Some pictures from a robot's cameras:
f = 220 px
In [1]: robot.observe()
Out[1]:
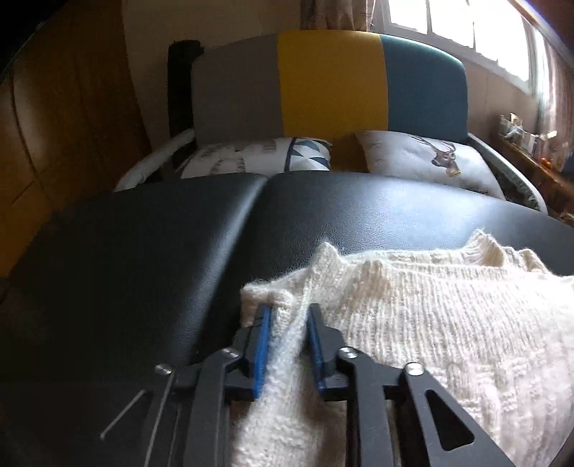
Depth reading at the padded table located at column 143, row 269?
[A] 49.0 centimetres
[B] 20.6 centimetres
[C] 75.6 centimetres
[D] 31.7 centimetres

[B] 20.6 centimetres

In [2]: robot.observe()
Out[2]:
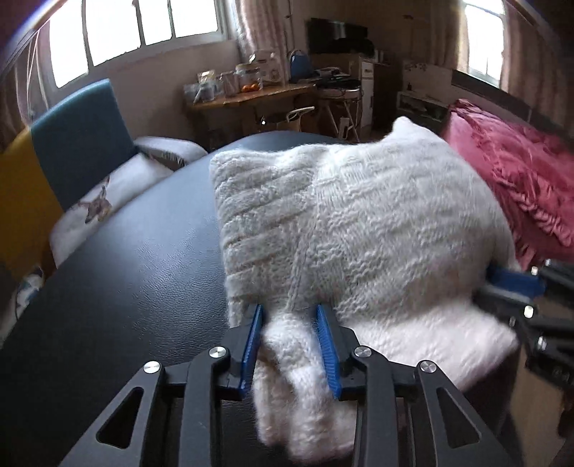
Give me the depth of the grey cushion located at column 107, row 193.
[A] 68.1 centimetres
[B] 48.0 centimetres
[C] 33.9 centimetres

[B] 48.0 centimetres

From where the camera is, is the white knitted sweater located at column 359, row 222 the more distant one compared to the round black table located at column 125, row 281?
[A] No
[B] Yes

[A] No

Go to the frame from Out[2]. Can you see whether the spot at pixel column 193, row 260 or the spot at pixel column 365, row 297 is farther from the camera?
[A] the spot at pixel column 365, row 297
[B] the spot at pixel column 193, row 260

[B] the spot at pixel column 193, row 260

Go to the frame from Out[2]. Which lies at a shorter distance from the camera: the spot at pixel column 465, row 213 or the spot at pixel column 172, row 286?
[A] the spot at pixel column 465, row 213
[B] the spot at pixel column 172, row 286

[A] the spot at pixel column 465, row 213

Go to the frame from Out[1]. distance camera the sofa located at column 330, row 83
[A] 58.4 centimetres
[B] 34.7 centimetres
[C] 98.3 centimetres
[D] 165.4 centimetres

[A] 58.4 centimetres

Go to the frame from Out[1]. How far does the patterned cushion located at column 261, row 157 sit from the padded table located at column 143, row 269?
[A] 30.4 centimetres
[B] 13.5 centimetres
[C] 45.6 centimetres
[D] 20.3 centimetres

[C] 45.6 centimetres

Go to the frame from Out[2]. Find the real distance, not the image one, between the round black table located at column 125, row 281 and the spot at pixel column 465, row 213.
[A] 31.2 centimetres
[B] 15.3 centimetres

[A] 31.2 centimetres

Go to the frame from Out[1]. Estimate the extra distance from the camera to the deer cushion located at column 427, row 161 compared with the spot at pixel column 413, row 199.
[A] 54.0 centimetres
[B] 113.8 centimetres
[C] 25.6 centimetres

[C] 25.6 centimetres

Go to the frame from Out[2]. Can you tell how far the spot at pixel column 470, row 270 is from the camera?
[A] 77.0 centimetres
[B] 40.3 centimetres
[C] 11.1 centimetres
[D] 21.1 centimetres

[C] 11.1 centimetres

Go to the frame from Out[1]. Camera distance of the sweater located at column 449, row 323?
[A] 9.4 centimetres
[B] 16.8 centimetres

[A] 9.4 centimetres

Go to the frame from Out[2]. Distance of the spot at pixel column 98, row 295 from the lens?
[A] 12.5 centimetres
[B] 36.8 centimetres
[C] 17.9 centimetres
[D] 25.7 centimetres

[C] 17.9 centimetres

